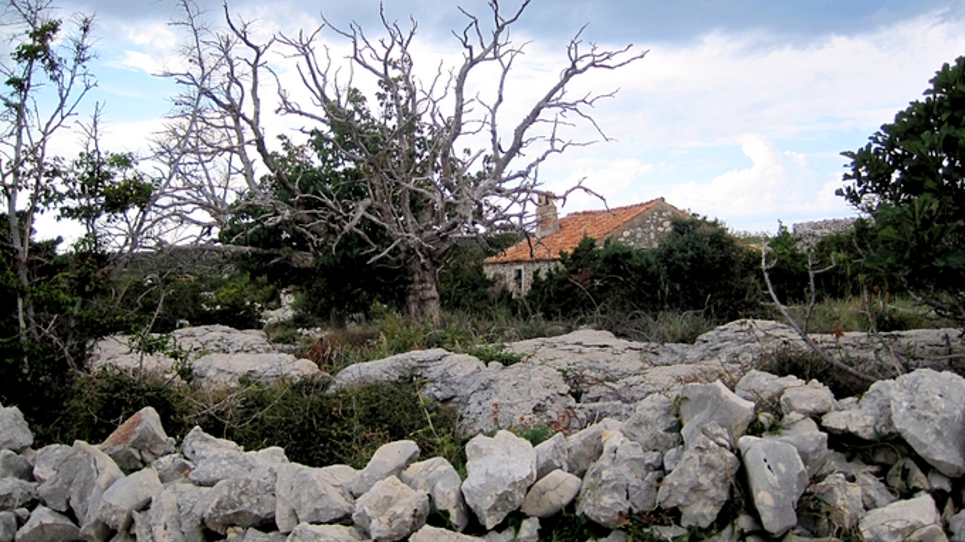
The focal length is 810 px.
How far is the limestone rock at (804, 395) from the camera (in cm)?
468.4
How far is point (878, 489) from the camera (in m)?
4.332
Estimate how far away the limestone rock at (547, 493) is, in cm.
451.6
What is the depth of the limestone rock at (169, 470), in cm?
578.9
